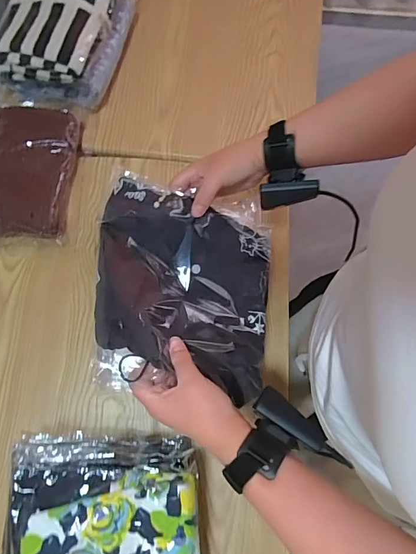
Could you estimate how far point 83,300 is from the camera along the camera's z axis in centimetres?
64.5

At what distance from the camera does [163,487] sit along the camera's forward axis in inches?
17.40

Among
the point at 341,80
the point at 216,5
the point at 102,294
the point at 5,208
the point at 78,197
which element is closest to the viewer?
the point at 102,294

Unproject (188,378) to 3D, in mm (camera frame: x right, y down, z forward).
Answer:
(-21, 97, 368)

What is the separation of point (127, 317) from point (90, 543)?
0.879ft

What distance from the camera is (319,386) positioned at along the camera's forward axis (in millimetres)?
434

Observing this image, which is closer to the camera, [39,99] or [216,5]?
[39,99]

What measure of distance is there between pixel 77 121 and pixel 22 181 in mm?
145

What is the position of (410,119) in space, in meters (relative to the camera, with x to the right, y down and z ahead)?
(0.197, -0.154, 0.416)

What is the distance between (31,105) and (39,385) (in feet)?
1.594

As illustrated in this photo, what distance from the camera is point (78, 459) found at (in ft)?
1.505

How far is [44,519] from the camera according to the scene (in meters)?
0.416

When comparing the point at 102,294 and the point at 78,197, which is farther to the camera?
the point at 78,197

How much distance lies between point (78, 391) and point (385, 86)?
55.5 centimetres

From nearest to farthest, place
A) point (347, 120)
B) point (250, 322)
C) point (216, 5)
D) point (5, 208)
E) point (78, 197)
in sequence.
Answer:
point (347, 120)
point (250, 322)
point (5, 208)
point (78, 197)
point (216, 5)

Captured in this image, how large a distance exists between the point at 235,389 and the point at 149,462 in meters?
0.150

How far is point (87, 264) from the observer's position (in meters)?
0.658

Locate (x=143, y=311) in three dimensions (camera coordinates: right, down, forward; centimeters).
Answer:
(-6.6, 3.5, 38.4)

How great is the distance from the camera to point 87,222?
2.236 feet

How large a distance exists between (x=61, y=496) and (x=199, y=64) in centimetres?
82.7

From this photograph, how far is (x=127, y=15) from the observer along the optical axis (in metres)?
0.751

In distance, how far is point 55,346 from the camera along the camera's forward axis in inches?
24.26
